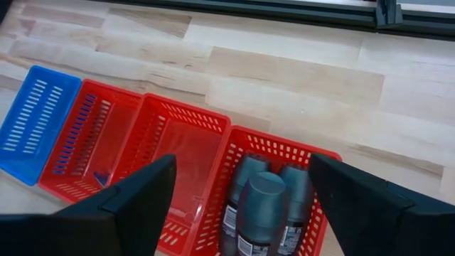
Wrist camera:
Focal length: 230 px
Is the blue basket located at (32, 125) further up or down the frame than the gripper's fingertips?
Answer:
up
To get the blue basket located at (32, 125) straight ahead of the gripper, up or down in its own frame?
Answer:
down
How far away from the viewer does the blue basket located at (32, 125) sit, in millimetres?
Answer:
360
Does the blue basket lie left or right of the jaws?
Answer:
left
